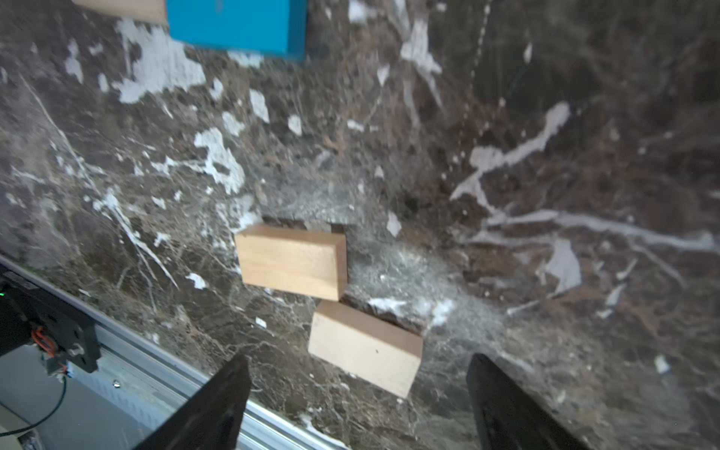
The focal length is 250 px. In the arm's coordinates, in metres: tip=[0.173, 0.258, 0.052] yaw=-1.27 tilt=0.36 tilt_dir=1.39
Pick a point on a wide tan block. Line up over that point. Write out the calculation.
Wide tan block: at (358, 342)
Where the gripper would land: (385, 300)
Gap right in the image ~ -0.010 m
Gap up in the image ~ -0.017 m
Image right, in the arm's axes = (cos(yaw), sin(yaw)) = (cos(-1.27), sin(-1.27)) = (0.296, -0.955)
Image up, in the arm's axes = (-sin(yaw), cos(yaw)) = (0.955, 0.296)
Move = gap right * image right + gap up * image up = -0.010 * (0.296, -0.955) + (-0.017) * (0.955, 0.296) = (-0.019, 0.005) m
New position = tip + move = (0.173, 0.258) + (-0.019, 0.005) = (0.154, 0.263) m
Length of the move = sqrt((-0.019)**2 + 0.005**2) = 0.01965 m
Lined up to begin with (within 0.02 m)? 0.01965 < 0.02, so yes
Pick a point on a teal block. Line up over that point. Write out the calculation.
Teal block: at (261, 25)
Where the gripper would land: (385, 300)
Gap right in the image ~ -0.050 m
Gap up in the image ~ 0.118 m
Image right, in the arm's axes = (cos(yaw), sin(yaw)) = (cos(-1.27), sin(-1.27)) = (0.296, -0.955)
Image up, in the arm's axes = (-sin(yaw), cos(yaw)) = (0.955, 0.296)
Move = gap right * image right + gap up * image up = -0.050 * (0.296, -0.955) + 0.118 * (0.955, 0.296) = (0.098, 0.083) m
New position = tip + move = (0.173, 0.258) + (0.098, 0.083) = (0.271, 0.341) m
Length of the move = sqrt(0.098**2 + 0.083**2) = 0.128 m
Lined up to begin with (within 0.02 m)? 0.128 >= 0.02, so no
